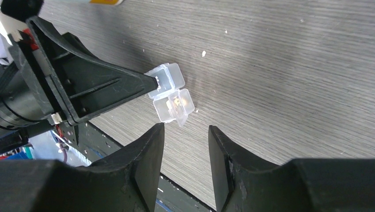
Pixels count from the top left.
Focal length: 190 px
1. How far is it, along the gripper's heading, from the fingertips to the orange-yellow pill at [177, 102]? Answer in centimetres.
4.6
